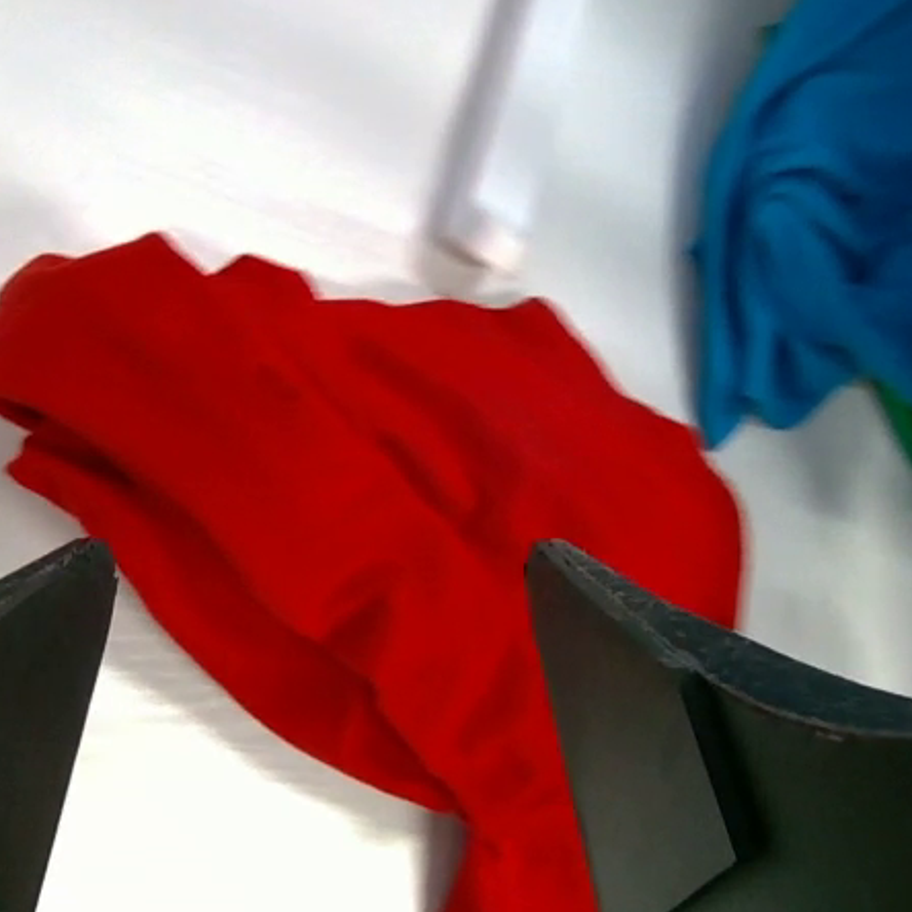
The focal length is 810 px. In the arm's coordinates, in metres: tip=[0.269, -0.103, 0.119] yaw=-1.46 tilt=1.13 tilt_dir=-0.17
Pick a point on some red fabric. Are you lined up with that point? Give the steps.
Red fabric: pixel (323, 485)
Spot straight below the gripper: (188, 569)
Gap right in the picture ~ 0.028 m
Gap up in the picture ~ 0.021 m
Picture right, in the arm's axes = (cos(yaw), sin(yaw)) = (cos(-1.46), sin(-1.46)) = (0.111, -0.994)
Picture up, in the arm's axes = (-sin(yaw), cos(yaw)) = (0.994, 0.111)
Move = gap right * picture right + gap up * picture up = 0.028 * (0.111, -0.994) + 0.021 * (0.994, 0.111) = (0.024, -0.026) m
Goal = tip + move = (0.269, -0.103) + (0.024, -0.026) = (0.293, -0.129) m
Distance to move = sqrt(0.024**2 + (-0.026)**2) = 0.035 m
Lined up (within 0.02 m)? 0.035 >= 0.02, so no
